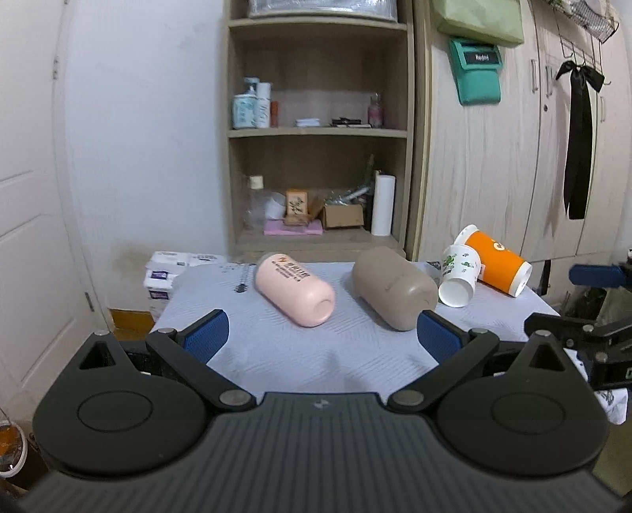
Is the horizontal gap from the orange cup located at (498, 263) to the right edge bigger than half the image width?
no
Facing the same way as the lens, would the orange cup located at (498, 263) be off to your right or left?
right
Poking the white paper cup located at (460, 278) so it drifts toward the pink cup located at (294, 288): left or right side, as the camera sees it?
right
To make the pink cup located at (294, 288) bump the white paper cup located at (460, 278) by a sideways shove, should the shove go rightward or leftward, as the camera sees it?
rightward
